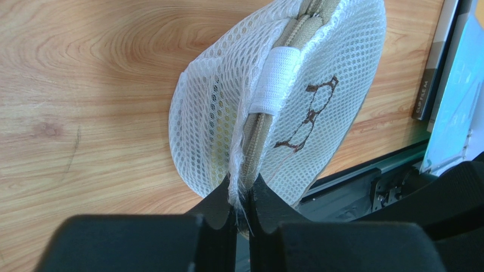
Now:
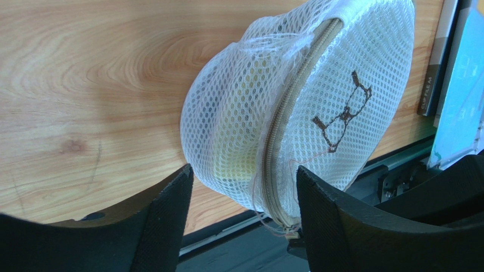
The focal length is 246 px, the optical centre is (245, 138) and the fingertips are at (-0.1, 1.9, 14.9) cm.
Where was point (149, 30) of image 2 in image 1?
[140, 6]
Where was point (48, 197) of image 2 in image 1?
[15, 186]
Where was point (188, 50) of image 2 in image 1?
[182, 32]
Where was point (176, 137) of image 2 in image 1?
[164, 126]
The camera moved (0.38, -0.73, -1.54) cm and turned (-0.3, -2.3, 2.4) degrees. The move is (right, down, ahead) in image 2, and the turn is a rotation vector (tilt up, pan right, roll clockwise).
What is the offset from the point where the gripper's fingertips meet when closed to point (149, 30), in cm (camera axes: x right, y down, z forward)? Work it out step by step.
In image 1: (140, 6)
Lens distortion: small
With the camera's turn undone = (140, 6) rotated by (0.3, 2.3, -2.4) degrees = (146, 11)
Parallax in y = 11 - 30 = -19 px
Pixels from centre = 11 - 138 = -127 px
Depth = (focal length * move down - pixels from centre * move ahead) / parallax = (246 * (-0.73) - (-127) * (-1.54)) / (-19) = (-179.58 - 195.58) / (-19) = -375.16 / (-19) = 19.7 cm
Right of the camera = (x - centre x) * depth / focal length = (149 - 245) * 19.7 / 246 = -7.7 cm
Down from the camera = (y - centre y) * depth / focal length = (30 - 138) * 19.7 / 246 = -8.6 cm
Offset = (right, down, depth) - fingertips = (-7.7, -8.6, 19.7) - (-0.1, 1.9, 14.9) = (-7.6, -10.5, 4.8) cm
Between the fingers? no
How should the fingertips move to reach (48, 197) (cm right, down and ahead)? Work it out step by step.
In image 1: (15, 186)
Lens distortion: small
With the camera's turn undone = (15, 186) rotated by (0.3, 2.3, -2.4) degrees = (35, 192)
Parallax in x = 35 - 48 = -13 px
Pixels from centre = 35 - 245 = -210 px
Depth = (focal length * move right - pixels from centre * move ahead) / parallax = (246 * 0.38 - (-210) * (-1.54)) / (-13) = (93.48 - 323.4) / (-13) = -229.92 / (-13) = 17.7 cm
Right of the camera ≈ -14.4 cm
Down from the camera ≈ 4.3 cm
Offset = (right, down, depth) - fingertips = (-14.4, 4.3, 17.7) - (-0.1, 1.9, 14.9) = (-14.3, 2.4, 2.8) cm
Between the fingers? no
